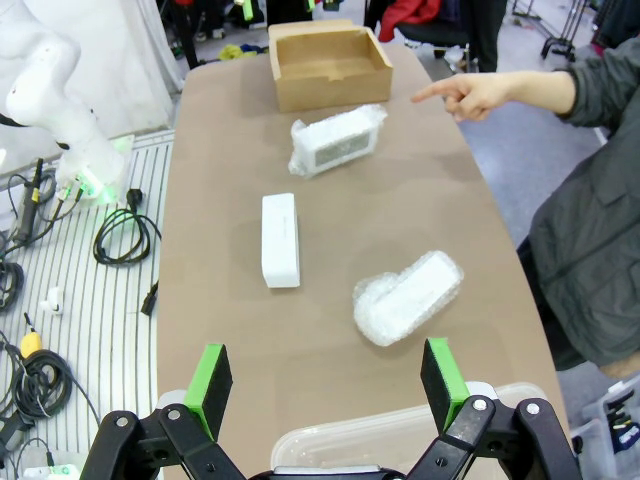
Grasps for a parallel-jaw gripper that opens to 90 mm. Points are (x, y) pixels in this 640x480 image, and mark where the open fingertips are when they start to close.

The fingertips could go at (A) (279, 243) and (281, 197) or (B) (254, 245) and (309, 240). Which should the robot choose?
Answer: B

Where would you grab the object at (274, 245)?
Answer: [[259, 243], [304, 239]]

